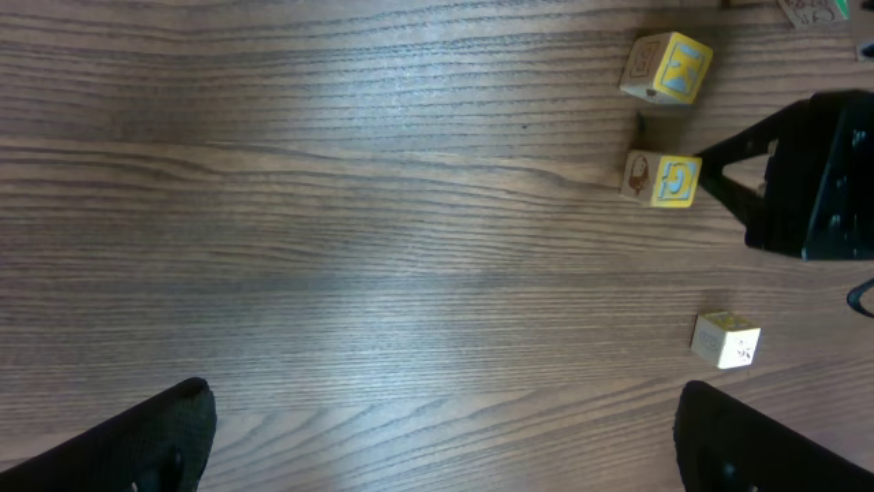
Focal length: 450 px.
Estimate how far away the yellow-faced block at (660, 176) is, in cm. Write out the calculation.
Real size ≈ 3.0 cm
Edges: (656, 206), (663, 155)
Size in the image = √((663 − 656)² + (206 − 155)²) = 51 px
Depth = focal length × real size ÷ size in the image = 450 × 3.0 ÷ 51 = 26.5 cm
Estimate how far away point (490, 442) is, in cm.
32.8
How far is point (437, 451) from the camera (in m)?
0.317
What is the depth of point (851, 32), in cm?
29.5
